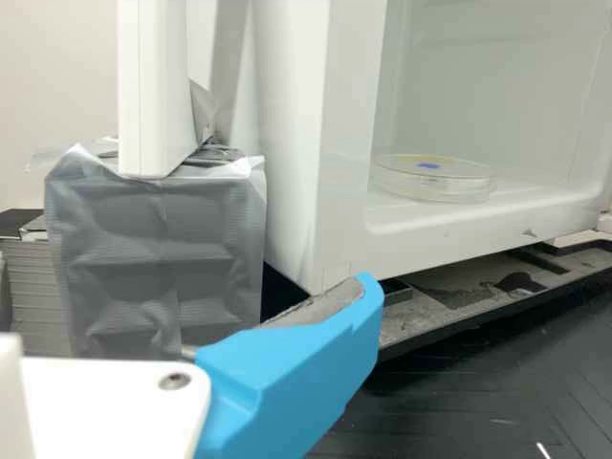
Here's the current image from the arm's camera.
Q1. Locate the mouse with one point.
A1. I can't see the mouse here.

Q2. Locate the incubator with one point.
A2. <421, 239>

